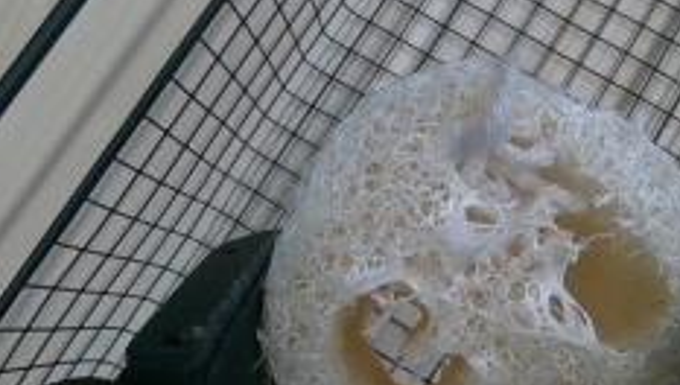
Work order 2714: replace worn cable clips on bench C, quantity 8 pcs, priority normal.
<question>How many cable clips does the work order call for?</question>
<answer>The work order calls for 8 pieces.</answer>
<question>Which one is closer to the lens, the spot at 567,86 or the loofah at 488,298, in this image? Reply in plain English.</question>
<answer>Depth-wise, of the spot at 567,86 and the loofah at 488,298, the nearer is the loofah at 488,298.</answer>
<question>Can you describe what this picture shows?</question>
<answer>A close-up of a pale, fibrous loofah slice with large holes and a white cord, in front of dark wire mesh with a dark object at the lower left.</answer>
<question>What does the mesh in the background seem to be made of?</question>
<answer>Thin metal wire</answer>
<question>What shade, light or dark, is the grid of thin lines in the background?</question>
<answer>Dark</answer>
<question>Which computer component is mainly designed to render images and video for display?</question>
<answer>The graphics processor (GPU)</answer>
